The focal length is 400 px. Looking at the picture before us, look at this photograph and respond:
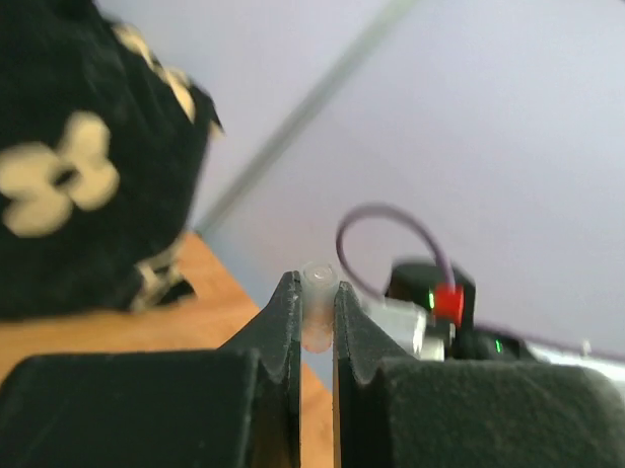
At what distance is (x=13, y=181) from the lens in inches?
11.80

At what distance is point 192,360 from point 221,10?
661 mm

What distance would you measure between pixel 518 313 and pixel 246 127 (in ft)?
2.188

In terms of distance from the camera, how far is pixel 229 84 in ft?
2.334

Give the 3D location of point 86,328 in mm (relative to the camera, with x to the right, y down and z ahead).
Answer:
(-280, 118, 492)

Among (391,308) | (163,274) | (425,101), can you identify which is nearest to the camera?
(391,308)

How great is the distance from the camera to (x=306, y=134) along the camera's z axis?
91.9 centimetres

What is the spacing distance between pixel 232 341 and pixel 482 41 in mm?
907

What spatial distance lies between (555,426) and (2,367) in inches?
19.34

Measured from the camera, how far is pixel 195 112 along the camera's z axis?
52.8 cm

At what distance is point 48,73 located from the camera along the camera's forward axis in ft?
1.010

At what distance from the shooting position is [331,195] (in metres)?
0.894

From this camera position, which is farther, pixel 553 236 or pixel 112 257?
pixel 553 236

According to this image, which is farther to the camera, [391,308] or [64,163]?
[64,163]

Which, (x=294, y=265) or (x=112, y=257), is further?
(x=294, y=265)

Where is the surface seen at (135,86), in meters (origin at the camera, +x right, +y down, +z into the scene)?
(-0.180, -0.150, 0.404)

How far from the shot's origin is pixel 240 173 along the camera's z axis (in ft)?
3.091

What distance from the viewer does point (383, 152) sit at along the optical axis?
2.818 ft

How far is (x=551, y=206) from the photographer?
745 millimetres

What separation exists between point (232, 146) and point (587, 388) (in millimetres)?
865

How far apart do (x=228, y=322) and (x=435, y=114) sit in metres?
0.593

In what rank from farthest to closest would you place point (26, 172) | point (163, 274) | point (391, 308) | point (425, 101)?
point (425, 101) > point (163, 274) > point (26, 172) > point (391, 308)

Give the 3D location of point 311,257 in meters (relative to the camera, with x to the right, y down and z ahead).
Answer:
(-0.001, 0.054, 0.902)
